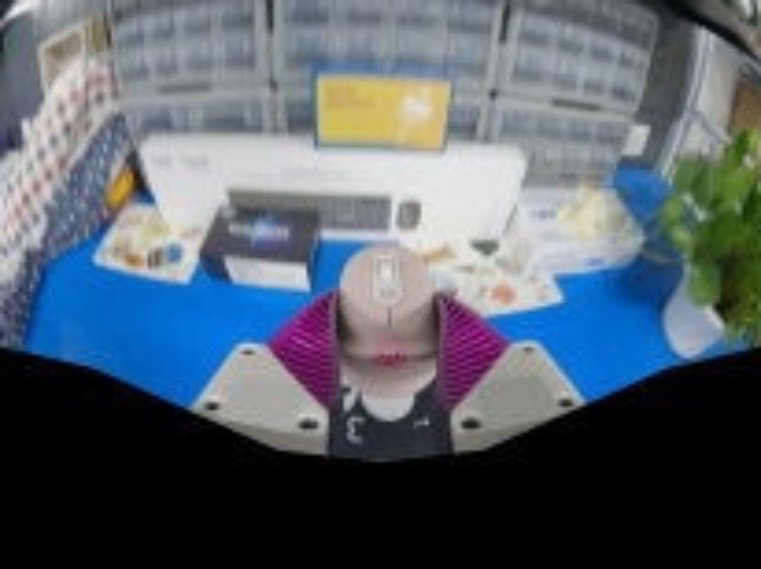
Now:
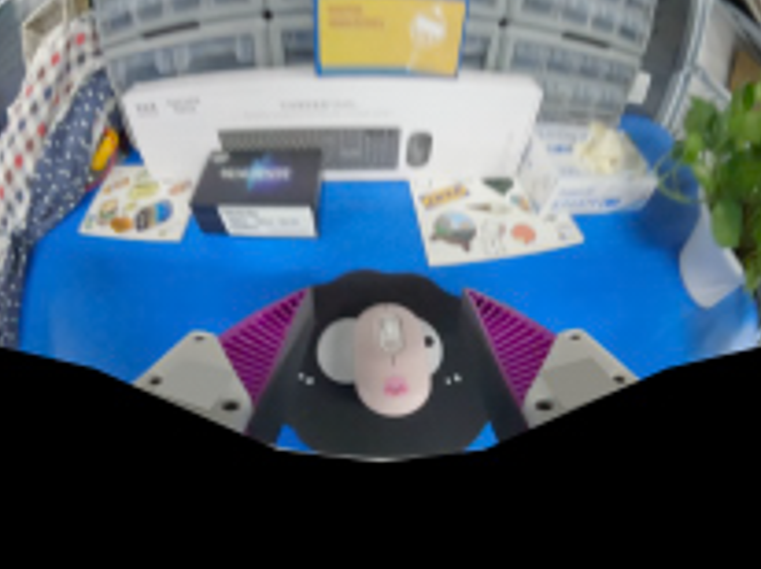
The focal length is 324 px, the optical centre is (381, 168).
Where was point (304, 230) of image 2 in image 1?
[300, 285]
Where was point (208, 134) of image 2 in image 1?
[217, 190]
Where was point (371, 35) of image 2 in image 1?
[364, 113]
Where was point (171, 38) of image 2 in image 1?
[185, 97]
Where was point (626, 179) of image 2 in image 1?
[609, 240]
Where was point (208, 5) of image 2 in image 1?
[219, 70]
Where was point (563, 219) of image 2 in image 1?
[545, 280]
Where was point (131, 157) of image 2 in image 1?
[145, 198]
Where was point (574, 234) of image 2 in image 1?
[554, 294]
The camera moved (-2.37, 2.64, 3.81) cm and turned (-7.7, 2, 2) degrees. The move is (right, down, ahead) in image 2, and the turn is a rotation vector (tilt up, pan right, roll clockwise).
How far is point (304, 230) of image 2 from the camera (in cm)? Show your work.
In image 1: (300, 285)
Lens distortion: too large to triangulate
Estimated depth ≈ 33.6 cm
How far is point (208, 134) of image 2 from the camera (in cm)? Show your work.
In image 1: (217, 190)
Lens distortion: too large to triangulate
Estimated depth ≈ 36.0 cm
